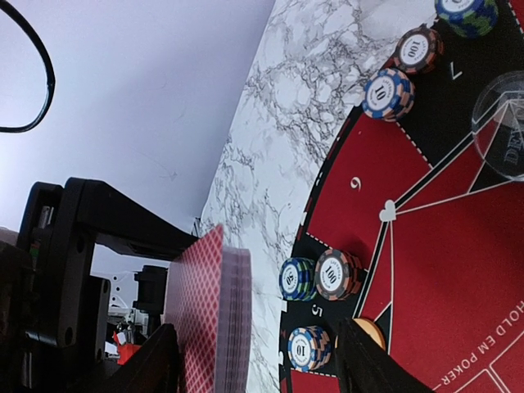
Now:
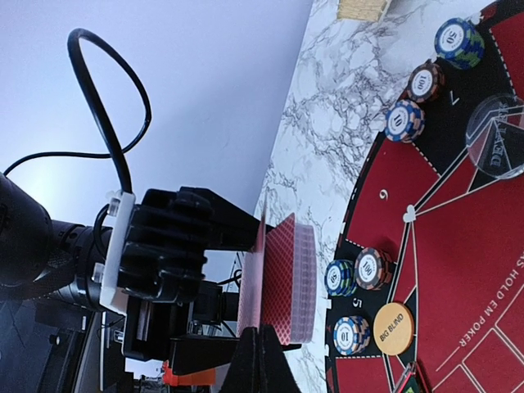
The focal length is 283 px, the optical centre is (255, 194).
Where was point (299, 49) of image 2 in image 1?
[269, 14]
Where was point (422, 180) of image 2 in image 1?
[407, 170]
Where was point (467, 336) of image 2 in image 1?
[452, 374]
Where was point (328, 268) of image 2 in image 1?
[284, 266]
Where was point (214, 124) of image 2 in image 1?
[170, 93]
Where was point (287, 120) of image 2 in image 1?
[249, 91]
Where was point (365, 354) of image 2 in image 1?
[325, 371]
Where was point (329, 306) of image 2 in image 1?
[284, 309]
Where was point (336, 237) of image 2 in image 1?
[296, 229]
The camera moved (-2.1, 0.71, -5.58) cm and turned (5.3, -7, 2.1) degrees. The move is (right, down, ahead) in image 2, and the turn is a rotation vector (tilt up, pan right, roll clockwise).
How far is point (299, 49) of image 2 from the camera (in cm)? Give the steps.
In image 1: (269, 14)
Lens distortion: too large to triangulate
Depth by eye ~ 58.9 cm
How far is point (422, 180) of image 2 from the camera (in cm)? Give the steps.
In image 1: (407, 170)
Lens distortion: too large to triangulate
Depth by eye ~ 21.9 cm
